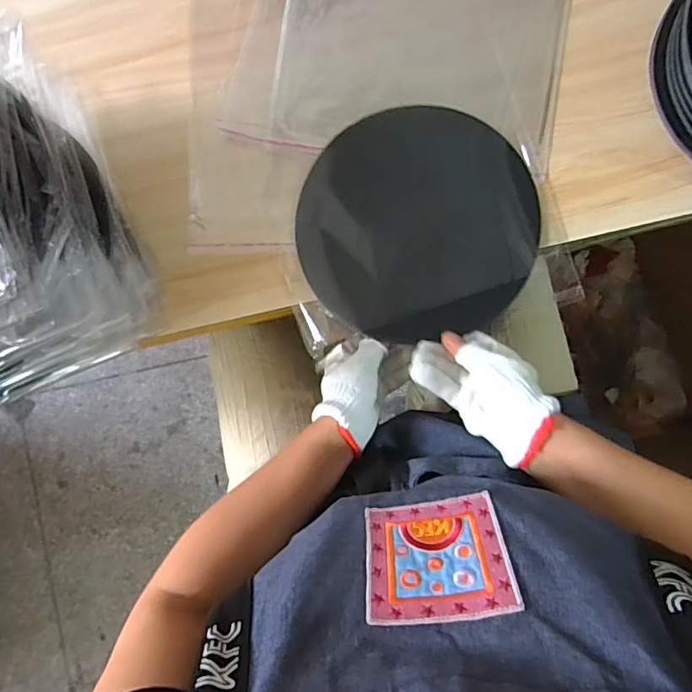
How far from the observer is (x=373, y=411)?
483 mm

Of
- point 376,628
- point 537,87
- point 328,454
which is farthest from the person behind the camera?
point 537,87

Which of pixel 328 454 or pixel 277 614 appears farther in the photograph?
pixel 328 454

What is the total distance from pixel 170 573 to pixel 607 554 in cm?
30.4

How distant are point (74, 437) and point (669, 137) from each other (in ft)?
4.770

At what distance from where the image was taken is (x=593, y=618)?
23.7 centimetres

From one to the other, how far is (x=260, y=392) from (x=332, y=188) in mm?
245

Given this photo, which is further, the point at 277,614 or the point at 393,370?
the point at 393,370

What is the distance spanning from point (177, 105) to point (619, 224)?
478 millimetres

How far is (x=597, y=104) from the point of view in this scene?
496mm

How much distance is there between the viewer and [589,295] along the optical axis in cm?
113.3

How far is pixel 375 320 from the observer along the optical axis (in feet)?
1.664

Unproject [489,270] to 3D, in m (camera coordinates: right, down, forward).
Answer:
(0.144, -0.076, 0.491)

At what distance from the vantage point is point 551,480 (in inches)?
15.60

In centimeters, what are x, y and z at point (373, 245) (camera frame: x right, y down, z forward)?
(2.9, -10.7, 51.6)

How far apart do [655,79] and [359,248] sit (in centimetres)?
33.7

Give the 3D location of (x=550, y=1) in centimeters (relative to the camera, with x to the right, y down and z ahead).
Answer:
(21.0, -35.3, 50.0)

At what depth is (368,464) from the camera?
465 millimetres

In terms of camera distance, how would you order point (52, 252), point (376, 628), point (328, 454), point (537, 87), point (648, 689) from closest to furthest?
1. point (648, 689)
2. point (376, 628)
3. point (52, 252)
4. point (328, 454)
5. point (537, 87)

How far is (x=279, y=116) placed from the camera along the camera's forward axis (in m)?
0.518

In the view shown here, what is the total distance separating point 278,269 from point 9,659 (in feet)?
5.103

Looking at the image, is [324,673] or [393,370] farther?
[393,370]

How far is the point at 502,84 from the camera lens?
500 millimetres
